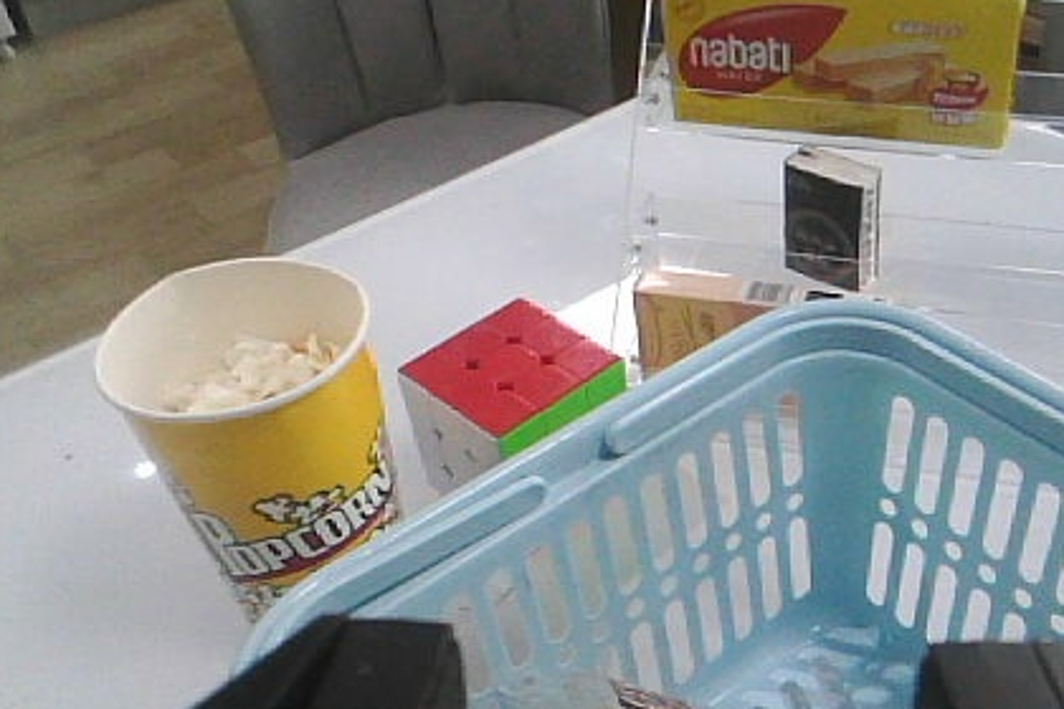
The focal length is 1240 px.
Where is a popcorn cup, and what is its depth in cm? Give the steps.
Position in the image: (282, 477)
Edges: (164, 478), (366, 346)
Size in pixels = √((366 - 164)² + (478 - 346)²) = 241 px
True size ≈ 10.7 cm
Depth = focal length · true size / size in pixels = 1240 · 10.7 / 241 = 55.1 cm
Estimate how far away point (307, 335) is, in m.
0.596
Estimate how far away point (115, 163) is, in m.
2.675
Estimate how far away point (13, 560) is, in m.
0.709
